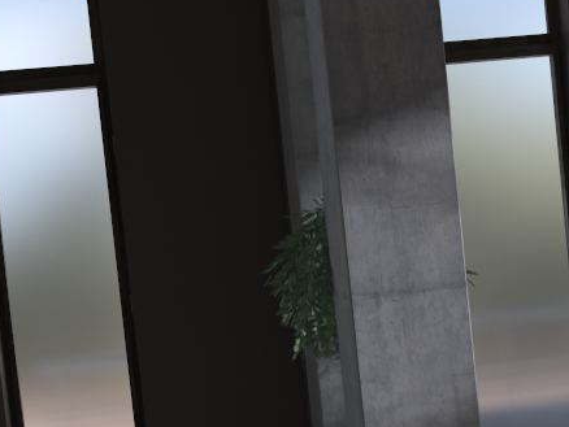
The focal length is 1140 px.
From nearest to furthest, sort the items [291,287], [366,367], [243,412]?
[366,367] < [291,287] < [243,412]

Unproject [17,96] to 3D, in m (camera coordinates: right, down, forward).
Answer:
(-1.52, -0.66, 6.58)

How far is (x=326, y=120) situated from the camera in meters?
4.88

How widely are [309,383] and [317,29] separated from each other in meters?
2.09

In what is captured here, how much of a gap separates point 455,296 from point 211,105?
2.19m

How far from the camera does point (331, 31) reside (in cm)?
478

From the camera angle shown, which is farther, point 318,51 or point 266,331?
point 266,331

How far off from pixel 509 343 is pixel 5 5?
3600mm

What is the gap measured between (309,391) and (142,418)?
1045mm

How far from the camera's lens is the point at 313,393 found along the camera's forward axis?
19.7ft

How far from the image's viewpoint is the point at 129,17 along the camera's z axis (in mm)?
6377

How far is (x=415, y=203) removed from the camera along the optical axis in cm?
477

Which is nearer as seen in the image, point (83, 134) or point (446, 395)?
point (446, 395)

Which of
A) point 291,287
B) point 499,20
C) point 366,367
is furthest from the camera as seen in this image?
point 499,20

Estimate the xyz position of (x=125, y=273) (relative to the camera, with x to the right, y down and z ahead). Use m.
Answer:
(-0.92, 0.35, 6.55)

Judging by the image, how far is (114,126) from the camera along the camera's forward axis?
20.7ft

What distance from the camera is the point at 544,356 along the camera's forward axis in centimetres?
707

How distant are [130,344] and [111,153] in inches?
43.3

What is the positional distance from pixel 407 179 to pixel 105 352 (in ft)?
8.27

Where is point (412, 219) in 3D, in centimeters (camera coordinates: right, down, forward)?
(53, 3, 477)

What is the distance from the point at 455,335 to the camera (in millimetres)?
4755

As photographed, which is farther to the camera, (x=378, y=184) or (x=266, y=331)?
(x=266, y=331)

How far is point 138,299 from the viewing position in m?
6.27
